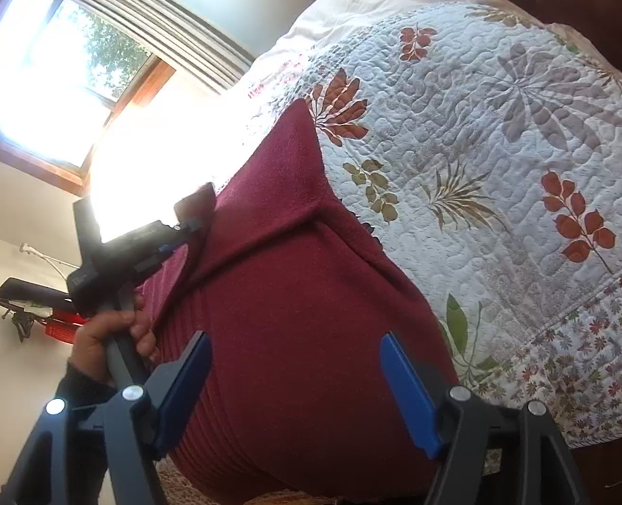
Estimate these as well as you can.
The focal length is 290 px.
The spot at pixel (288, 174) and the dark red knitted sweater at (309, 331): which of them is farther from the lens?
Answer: The spot at pixel (288, 174).
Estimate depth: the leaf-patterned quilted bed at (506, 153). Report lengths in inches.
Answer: 10.1 inches.
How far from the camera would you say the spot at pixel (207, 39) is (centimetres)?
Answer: 132.7 centimetres.
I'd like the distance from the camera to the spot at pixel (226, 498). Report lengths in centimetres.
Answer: 34.2 centimetres.
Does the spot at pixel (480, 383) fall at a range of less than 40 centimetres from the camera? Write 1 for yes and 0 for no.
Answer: 1
